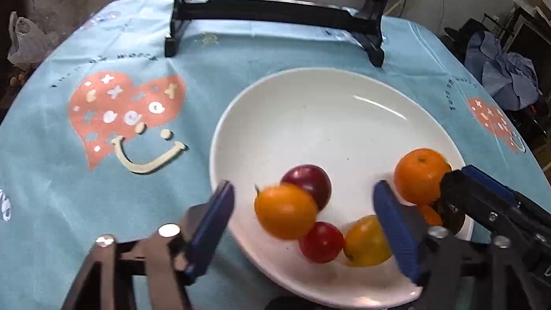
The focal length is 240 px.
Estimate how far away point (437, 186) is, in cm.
15.6
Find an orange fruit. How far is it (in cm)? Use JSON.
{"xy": [286, 210], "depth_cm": 15.0}
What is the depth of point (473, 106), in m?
0.36
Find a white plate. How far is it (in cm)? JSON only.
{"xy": [347, 123], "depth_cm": 27.0}
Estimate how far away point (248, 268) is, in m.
0.14
